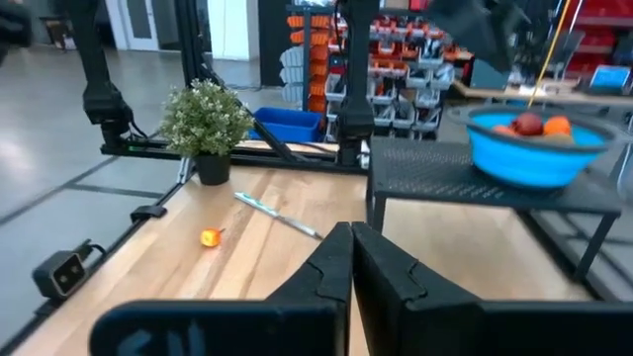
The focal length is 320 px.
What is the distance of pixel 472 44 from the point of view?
31.1 centimetres

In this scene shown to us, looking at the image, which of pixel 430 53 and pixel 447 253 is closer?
pixel 447 253

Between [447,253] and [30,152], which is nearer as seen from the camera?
[447,253]

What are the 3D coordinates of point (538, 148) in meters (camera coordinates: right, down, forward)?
(0.280, -0.040, 0.401)

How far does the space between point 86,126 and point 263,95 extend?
1.931 metres

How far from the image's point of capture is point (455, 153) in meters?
0.560

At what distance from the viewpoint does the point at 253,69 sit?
4.766 meters

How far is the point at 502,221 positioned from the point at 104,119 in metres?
0.919

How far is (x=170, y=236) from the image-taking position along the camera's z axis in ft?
1.789

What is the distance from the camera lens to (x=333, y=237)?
0.091 meters

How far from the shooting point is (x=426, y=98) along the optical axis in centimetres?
216.8

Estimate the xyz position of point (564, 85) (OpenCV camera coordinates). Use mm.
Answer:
(1788, -687, 2291)

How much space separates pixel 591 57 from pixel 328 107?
3.593m

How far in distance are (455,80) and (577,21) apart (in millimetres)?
3026

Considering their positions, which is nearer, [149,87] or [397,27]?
[397,27]

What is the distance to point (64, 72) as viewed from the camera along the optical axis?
5103mm

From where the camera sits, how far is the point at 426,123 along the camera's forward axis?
227.9 cm

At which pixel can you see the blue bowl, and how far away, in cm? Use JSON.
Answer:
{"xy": [539, 148], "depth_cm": 40.1}
